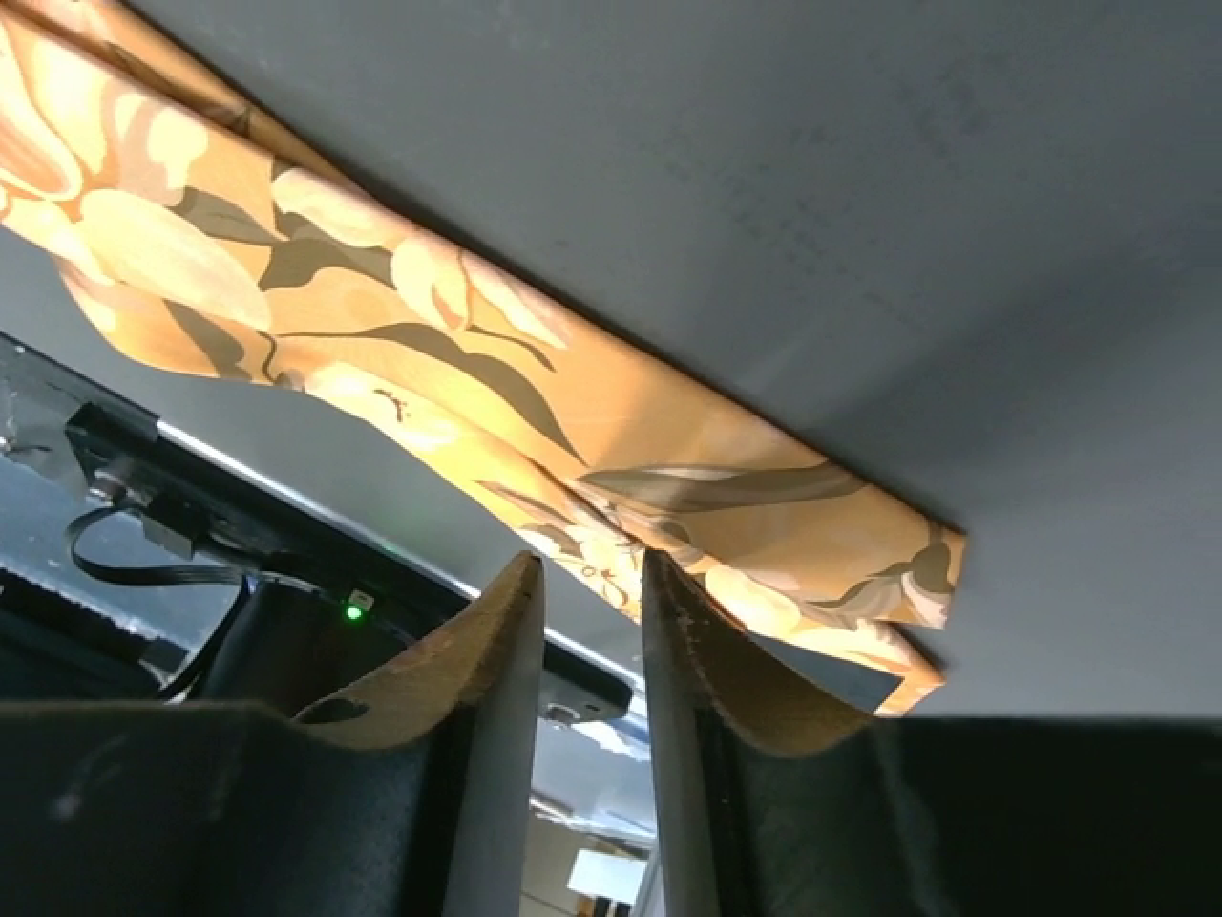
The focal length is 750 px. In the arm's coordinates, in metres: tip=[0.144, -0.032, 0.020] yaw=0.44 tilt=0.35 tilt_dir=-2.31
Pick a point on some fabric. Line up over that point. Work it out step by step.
Fabric: at (218, 253)
Where the gripper would land: (608, 523)
Offset right in the picture: about -0.061 m
Offset up in the picture: about 0.058 m
Picture right, in the arm's axes = (cos(yaw), sin(yaw)) = (cos(0.44), sin(0.44)) = (0.905, 0.426)
Picture up, in the arm's axes = (-sin(yaw), cos(yaw)) = (-0.426, 0.905)
Move = offset right * picture right + offset up * picture up = -0.061 * (0.905, 0.426) + 0.058 * (-0.426, 0.905) = (-0.080, 0.027) m
Goal = tip + move = (0.144, -0.032) + (-0.080, 0.027) = (0.064, -0.005) m
Distance to move = sqrt((-0.080)^2 + 0.027^2) = 0.084 m
Already lined up (within 0.02 m)? 0.084 >= 0.02, so no
